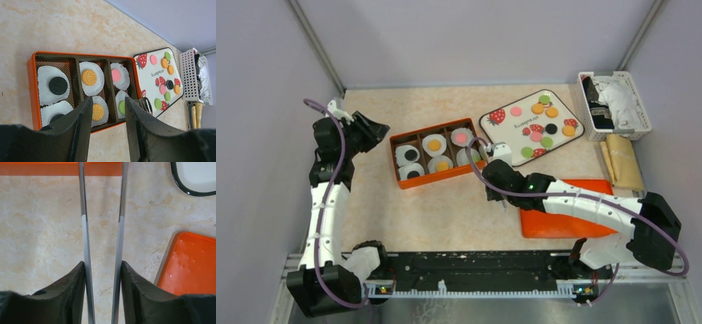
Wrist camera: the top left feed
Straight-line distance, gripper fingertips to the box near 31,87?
Approx. 23.2cm.
